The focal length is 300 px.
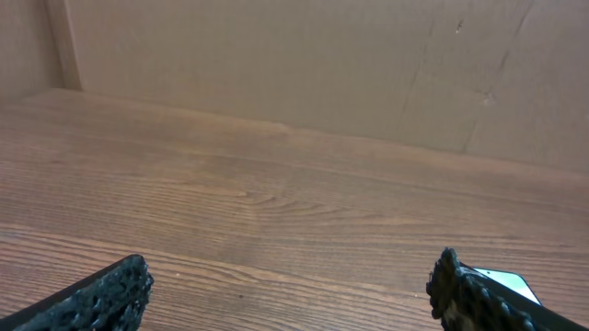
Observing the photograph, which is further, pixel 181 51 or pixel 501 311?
pixel 181 51

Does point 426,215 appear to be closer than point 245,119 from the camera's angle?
Yes

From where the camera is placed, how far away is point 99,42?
600 mm

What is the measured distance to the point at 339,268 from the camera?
1.033 ft

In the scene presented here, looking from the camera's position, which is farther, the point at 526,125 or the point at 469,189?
the point at 526,125

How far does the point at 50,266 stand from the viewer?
10.73 inches

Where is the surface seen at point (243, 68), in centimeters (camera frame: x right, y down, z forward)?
(-10.2, -19.3, 59.0)

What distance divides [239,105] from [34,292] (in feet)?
1.500

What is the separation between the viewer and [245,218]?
0.363 meters

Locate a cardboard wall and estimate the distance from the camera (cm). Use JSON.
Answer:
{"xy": [294, 63], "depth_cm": 57.5}

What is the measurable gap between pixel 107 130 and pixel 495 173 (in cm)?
70.6

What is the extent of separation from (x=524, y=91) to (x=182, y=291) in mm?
655

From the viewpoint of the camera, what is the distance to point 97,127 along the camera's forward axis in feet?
1.688

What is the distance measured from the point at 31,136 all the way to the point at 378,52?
1.948ft

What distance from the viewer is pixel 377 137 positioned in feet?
2.064

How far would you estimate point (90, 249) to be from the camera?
0.965 ft

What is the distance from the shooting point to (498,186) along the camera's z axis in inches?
20.21

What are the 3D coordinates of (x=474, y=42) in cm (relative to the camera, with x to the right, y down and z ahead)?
(31.7, -21.9, 52.5)
